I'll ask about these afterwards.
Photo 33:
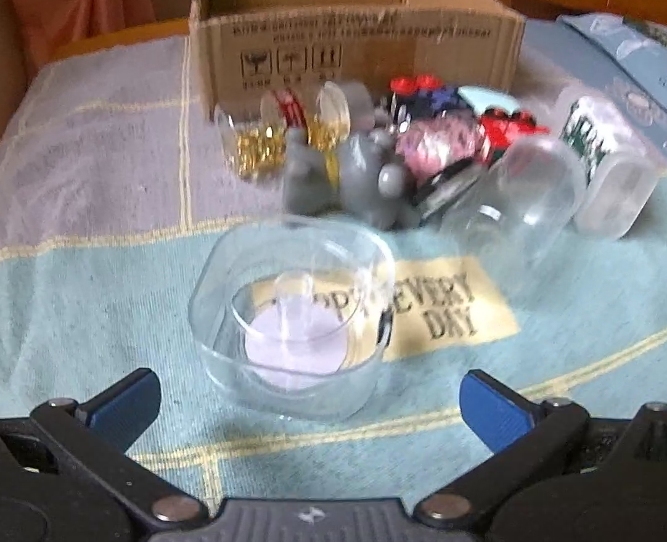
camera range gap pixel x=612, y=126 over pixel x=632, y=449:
15.2 centimeters
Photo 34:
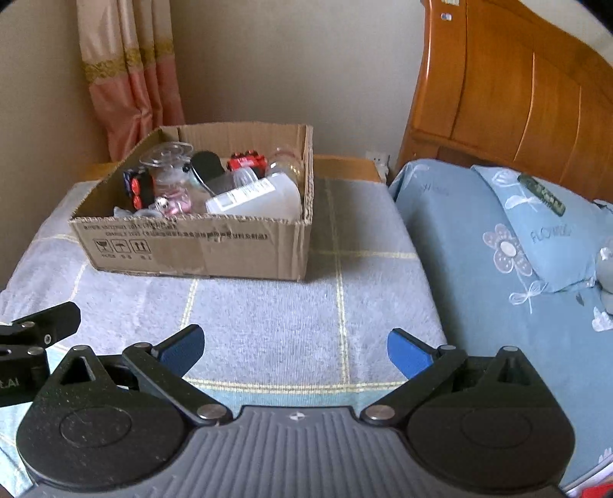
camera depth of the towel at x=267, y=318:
25.8 centimeters
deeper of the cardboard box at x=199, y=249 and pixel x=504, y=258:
Pixel x=504, y=258
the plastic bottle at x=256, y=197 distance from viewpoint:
25.1 centimeters
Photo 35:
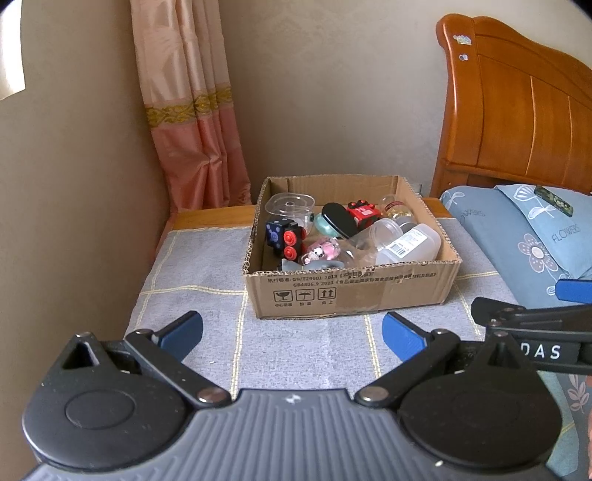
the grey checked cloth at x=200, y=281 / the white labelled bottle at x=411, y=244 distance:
28.1 centimeters
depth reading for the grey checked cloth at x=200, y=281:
37.0 centimeters
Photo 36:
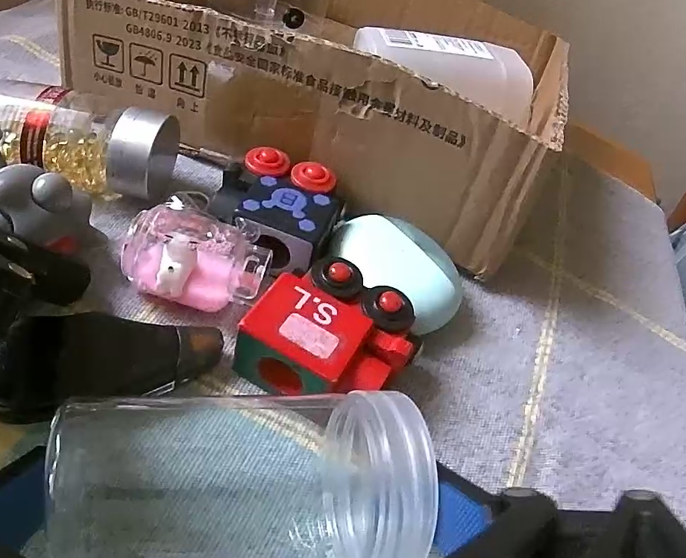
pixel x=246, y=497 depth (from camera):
10.8 centimeters
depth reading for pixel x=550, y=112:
25.3 centimeters
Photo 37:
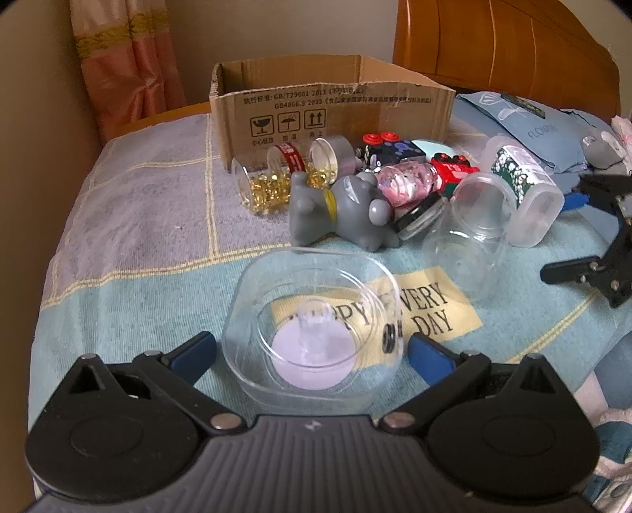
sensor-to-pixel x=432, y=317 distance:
16.1 centimeters
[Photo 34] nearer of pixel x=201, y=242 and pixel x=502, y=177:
Pixel x=201, y=242
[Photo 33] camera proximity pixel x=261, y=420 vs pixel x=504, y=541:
Pixel x=504, y=541
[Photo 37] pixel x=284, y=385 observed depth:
13.5 centimeters
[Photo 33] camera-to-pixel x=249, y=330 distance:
19.7 centimeters
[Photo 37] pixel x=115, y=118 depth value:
53.6 centimeters
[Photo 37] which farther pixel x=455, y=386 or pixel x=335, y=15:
Pixel x=335, y=15
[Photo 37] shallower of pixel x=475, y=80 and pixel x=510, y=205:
Pixel x=510, y=205
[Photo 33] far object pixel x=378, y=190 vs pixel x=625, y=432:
Pixel x=378, y=190
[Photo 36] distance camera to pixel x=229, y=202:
21.7 centimeters
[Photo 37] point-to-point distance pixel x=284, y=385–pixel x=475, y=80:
110.1 centimeters
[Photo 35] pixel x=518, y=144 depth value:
66.2 centimeters
